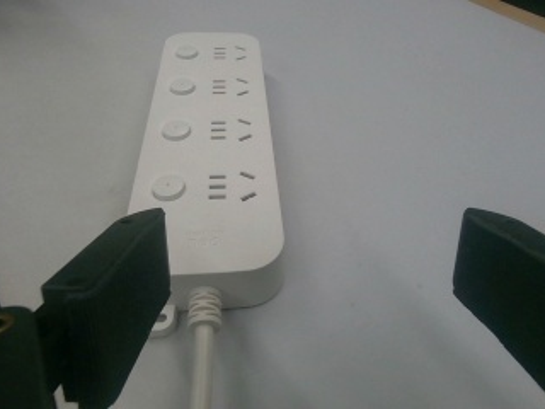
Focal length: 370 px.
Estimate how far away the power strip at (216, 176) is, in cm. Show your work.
True size ≈ 6.7 cm
Endpoints: (134, 187), (274, 169)
Size in the image = sqrt((274 - 134)^2 + (187 - 169)^2) = 141 px
Distance = focal length * true size / size in the image = 370 * 6.7 / 141 = 17.6 cm
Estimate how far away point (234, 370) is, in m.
0.150
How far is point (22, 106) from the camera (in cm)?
25.4
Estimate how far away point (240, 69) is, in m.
0.242
